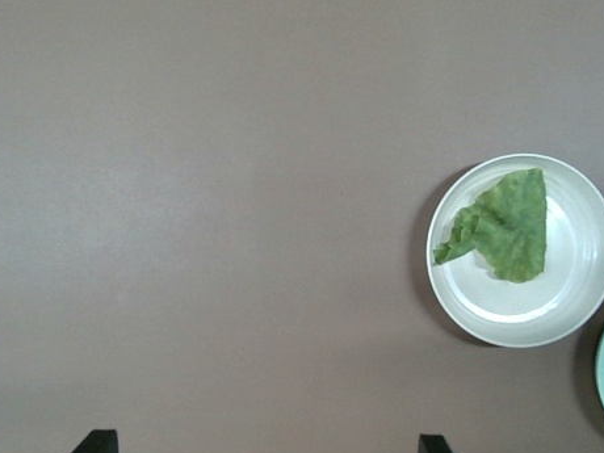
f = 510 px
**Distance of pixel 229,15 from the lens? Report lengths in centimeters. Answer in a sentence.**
The distance from the camera to pixel 229,15 is 54.0 cm.

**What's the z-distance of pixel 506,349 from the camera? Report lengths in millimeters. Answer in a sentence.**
The depth of pixel 506,349 is 540 mm.

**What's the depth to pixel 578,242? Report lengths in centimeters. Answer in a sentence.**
In camera coordinates, pixel 578,242 has a depth of 53.2 cm.

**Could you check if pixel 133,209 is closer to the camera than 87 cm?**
Yes

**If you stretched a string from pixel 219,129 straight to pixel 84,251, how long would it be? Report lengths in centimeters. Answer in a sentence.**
As the crow flies, pixel 219,129 to pixel 84,251 is 19.0 cm.

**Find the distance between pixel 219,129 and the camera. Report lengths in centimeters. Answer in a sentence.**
In camera coordinates, pixel 219,129 has a depth of 53.7 cm.

